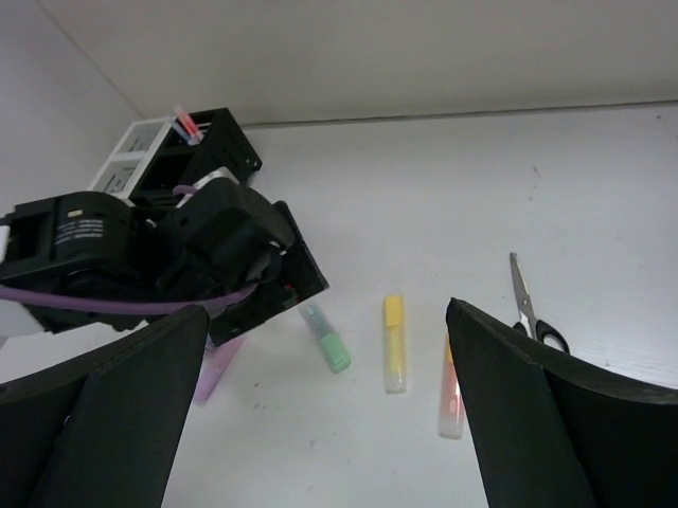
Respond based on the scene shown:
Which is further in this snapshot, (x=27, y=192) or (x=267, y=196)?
(x=27, y=192)

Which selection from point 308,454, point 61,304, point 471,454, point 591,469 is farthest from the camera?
point 308,454

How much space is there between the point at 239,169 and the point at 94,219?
0.479 meters

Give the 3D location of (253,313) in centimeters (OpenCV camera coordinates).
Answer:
(-8.4, 5.5, 40.5)

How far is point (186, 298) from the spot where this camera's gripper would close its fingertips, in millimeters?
174

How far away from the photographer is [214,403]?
53.7cm

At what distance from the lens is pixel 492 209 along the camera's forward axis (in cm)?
56.6

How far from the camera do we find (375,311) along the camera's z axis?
53.7 centimetres

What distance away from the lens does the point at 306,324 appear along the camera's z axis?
0.559 m

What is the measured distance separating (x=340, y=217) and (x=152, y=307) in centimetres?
40.8

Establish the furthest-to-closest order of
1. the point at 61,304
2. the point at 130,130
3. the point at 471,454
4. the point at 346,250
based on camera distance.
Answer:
the point at 130,130 → the point at 346,250 → the point at 471,454 → the point at 61,304

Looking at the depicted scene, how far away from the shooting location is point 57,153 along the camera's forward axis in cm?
83.1

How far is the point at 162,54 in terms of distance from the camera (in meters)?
0.803

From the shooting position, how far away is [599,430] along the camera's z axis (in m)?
0.061

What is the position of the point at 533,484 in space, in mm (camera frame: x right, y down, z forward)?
(39, 46, 83)

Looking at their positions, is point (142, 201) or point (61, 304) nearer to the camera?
point (61, 304)

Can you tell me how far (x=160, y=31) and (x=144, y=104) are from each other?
23.5 centimetres

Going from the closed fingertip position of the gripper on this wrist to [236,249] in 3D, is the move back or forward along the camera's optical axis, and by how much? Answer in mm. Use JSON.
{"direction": "forward", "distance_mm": 137}

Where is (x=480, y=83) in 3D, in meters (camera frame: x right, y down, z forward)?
(0.217, -0.271, 0.648)

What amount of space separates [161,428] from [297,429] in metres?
0.405

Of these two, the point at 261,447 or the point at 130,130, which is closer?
the point at 261,447

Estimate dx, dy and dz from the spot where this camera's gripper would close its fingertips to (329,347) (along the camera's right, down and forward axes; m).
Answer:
(-0.009, 0.095, 0.376)

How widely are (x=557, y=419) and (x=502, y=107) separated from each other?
0.694 m

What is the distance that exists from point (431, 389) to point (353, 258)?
0.213 m

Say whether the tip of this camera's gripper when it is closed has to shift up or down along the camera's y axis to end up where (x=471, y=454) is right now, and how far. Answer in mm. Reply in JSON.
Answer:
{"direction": "down", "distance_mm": 178}

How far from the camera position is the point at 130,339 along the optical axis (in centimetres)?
10.7

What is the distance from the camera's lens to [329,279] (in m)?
0.587
